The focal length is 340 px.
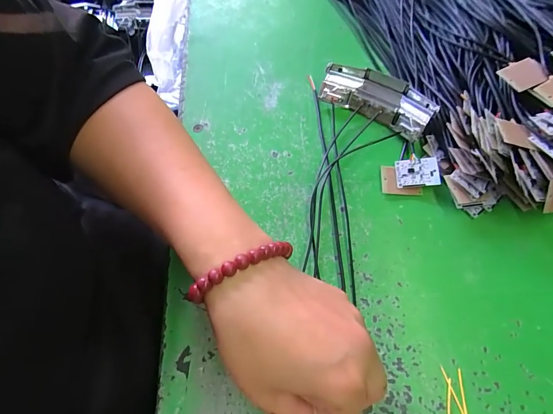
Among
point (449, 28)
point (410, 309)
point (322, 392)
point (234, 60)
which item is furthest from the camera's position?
point (234, 60)

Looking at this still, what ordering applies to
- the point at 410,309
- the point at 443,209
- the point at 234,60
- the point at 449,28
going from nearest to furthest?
the point at 410,309 → the point at 443,209 → the point at 449,28 → the point at 234,60

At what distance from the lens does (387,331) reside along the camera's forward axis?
240 mm

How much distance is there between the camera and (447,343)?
23.4cm

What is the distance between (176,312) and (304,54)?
27.1cm

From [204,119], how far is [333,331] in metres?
0.228

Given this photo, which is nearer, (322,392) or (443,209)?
(322,392)

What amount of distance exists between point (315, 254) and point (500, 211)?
0.489ft

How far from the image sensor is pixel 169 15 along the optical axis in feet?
1.345

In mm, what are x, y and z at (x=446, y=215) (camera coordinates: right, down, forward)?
(133, 7, 268)

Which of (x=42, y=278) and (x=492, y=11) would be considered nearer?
(x=42, y=278)

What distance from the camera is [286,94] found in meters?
0.326

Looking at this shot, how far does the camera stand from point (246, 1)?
379 millimetres

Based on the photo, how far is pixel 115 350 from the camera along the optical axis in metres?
0.275

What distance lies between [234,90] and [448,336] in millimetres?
274

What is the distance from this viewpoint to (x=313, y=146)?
30.0 centimetres

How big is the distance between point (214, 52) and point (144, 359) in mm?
302

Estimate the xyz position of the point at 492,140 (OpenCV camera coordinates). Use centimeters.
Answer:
(15.7, -4.8, 24.9)

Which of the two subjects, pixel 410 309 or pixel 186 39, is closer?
pixel 410 309

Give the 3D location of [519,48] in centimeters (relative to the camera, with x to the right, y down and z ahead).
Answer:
(20.2, -13.3, 28.7)

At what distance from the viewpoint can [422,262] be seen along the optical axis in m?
0.256

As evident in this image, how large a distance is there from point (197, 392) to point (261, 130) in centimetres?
21.6

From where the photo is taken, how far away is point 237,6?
0.376m
